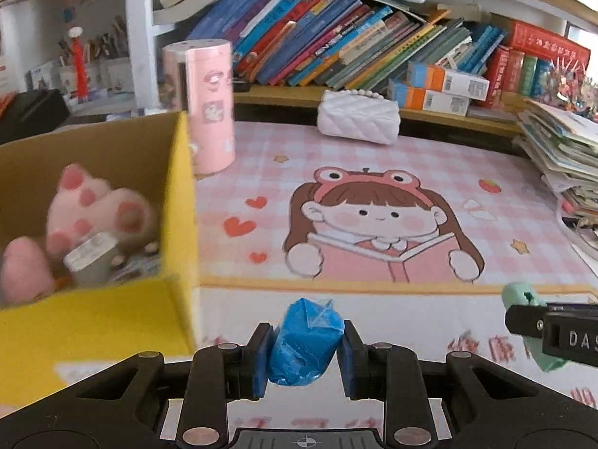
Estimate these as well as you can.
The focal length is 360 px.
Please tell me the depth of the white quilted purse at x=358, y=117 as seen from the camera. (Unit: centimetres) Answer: 51.0
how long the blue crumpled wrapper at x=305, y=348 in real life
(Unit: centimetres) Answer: 3.1
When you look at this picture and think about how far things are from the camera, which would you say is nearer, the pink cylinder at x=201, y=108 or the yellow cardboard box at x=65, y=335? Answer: yellow cardboard box
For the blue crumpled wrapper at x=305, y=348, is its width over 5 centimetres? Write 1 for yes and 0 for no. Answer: 0
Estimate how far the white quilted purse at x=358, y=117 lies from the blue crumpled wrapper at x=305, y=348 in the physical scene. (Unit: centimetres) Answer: 45.6
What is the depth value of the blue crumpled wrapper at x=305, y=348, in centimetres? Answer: 11.8
